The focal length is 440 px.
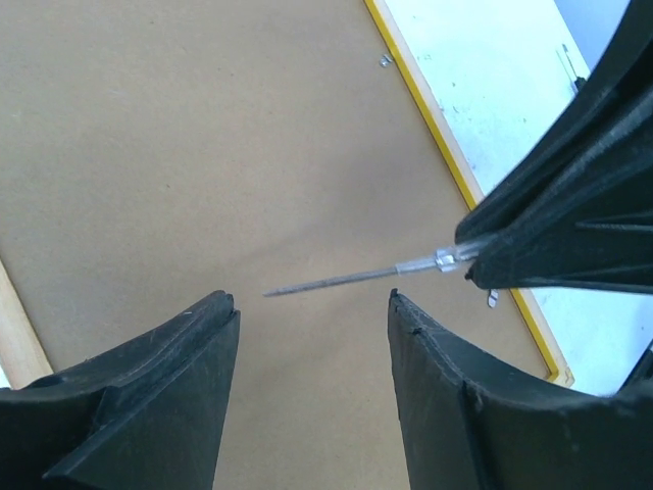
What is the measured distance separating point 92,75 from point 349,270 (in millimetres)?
184

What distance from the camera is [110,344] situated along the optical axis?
0.203 m

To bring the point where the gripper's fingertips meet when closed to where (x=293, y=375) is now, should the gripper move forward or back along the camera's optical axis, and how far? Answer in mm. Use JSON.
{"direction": "forward", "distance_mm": 97}

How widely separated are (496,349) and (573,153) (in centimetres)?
22.7

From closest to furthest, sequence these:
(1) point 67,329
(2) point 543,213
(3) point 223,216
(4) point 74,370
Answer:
(4) point 74,370 → (2) point 543,213 → (1) point 67,329 → (3) point 223,216

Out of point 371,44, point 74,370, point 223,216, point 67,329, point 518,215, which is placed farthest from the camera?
point 371,44

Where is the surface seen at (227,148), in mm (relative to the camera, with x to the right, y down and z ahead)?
(-60, -58, 265)

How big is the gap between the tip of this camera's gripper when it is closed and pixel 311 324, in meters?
0.116

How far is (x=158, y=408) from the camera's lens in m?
0.080

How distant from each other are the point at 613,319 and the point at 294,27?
42.1cm

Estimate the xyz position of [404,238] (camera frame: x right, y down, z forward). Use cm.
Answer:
(5.7, -0.5, 32.1)

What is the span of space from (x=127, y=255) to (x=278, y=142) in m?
0.119

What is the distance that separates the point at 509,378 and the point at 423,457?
27 mm

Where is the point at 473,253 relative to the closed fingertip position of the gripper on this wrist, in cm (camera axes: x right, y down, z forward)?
(6.0, -1.6, 1.4)

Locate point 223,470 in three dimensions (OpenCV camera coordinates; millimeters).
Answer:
(-50, 110, 214)

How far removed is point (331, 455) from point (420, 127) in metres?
0.260

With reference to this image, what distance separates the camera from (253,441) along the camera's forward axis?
0.225 metres

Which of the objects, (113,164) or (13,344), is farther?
(113,164)

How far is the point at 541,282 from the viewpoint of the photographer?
5.99 inches

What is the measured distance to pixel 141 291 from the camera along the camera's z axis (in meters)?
0.217

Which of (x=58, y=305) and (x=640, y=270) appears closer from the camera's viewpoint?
(x=640, y=270)

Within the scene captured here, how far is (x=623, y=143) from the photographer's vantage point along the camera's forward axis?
0.435 feet

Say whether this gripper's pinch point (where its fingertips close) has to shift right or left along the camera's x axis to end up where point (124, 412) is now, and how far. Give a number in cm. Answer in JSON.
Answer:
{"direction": "left", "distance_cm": 2.6}

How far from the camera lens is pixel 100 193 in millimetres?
220

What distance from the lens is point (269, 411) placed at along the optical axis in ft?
0.766

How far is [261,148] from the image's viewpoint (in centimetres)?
27.7

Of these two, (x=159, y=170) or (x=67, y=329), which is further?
(x=159, y=170)
